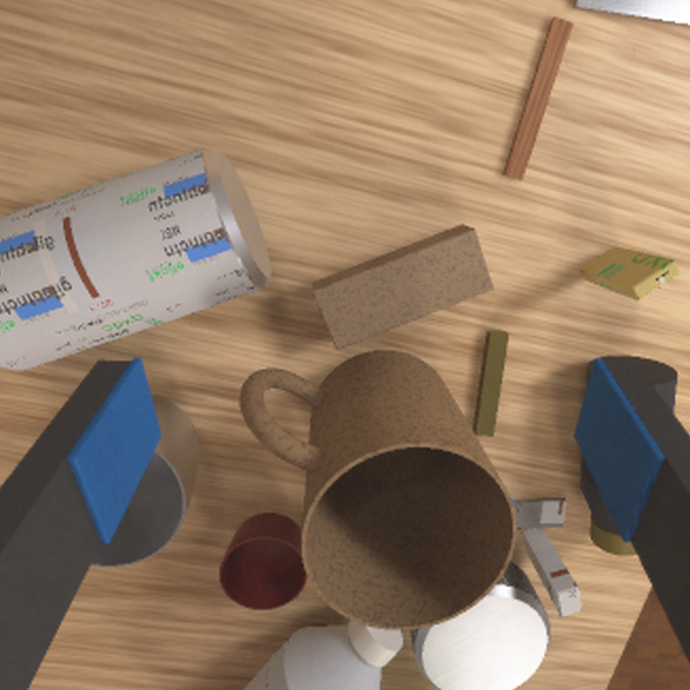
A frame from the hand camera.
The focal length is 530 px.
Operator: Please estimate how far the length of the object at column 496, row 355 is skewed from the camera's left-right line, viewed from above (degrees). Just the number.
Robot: 86
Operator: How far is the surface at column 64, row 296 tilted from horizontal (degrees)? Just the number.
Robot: 10
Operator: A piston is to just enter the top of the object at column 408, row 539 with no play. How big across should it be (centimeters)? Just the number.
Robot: 8
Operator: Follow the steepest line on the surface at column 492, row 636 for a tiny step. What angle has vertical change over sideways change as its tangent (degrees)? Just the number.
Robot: 0
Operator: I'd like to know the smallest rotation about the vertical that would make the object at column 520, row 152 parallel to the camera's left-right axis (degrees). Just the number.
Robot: 76
